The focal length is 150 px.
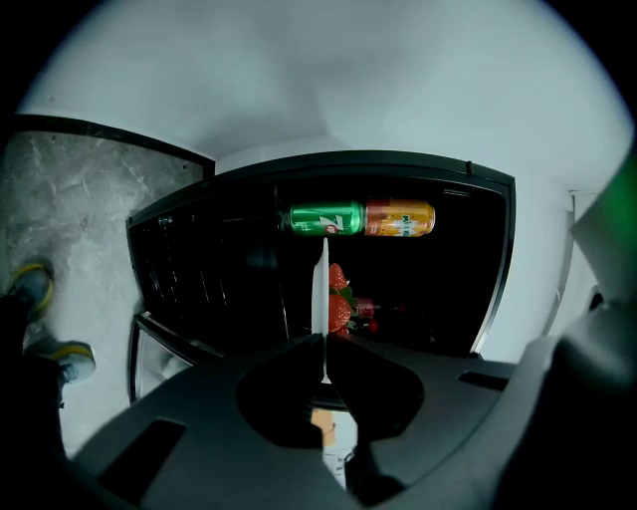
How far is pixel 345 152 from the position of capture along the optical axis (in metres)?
0.163

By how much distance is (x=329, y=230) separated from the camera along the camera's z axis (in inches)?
8.94

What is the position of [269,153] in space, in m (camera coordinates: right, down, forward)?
(-0.234, -0.471, 0.601)

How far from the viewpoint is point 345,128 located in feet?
1.595

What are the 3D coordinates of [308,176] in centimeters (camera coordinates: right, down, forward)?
(-1.5, -9.9, 17.6)

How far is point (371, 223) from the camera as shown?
0.687ft

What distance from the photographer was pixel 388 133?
483mm

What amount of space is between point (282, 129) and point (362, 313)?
697 millimetres

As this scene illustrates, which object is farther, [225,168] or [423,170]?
[225,168]

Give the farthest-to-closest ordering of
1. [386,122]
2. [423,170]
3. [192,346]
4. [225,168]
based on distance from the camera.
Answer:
[225,168] → [386,122] → [192,346] → [423,170]

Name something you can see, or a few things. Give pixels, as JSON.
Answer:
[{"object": "plate", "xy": [318, 290]}, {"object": "strawberries", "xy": [338, 310]}]

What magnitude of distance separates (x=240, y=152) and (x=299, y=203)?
682 mm

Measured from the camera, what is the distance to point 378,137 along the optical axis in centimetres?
50.2

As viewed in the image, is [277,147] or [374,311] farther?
[277,147]

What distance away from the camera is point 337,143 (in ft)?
1.776

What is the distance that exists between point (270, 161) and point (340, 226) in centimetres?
13.6

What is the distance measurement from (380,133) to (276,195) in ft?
1.944

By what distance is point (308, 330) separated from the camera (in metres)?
0.284
